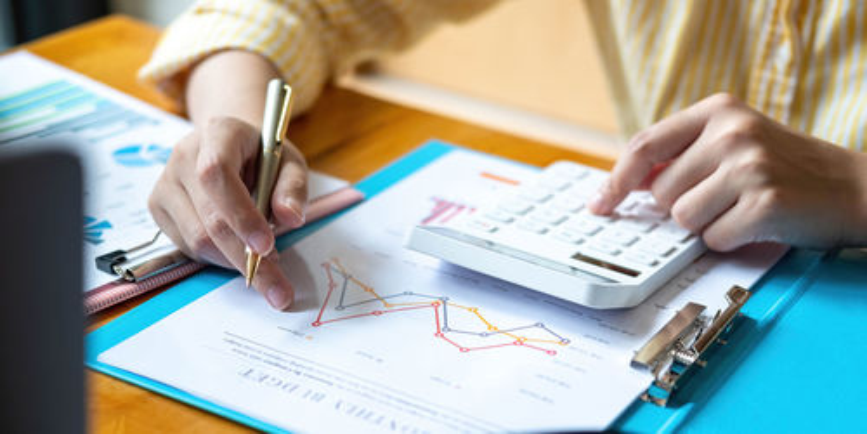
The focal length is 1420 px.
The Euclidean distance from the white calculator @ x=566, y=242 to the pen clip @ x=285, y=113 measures 19.9 cm.
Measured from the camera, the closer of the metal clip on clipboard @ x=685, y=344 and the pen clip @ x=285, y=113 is the metal clip on clipboard.
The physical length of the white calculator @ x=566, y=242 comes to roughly 18.0 cm.
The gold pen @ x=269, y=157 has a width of 1.2 cm.
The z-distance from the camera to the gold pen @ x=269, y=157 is 90.0 cm.
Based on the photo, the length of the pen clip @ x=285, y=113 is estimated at 3.7 cm.
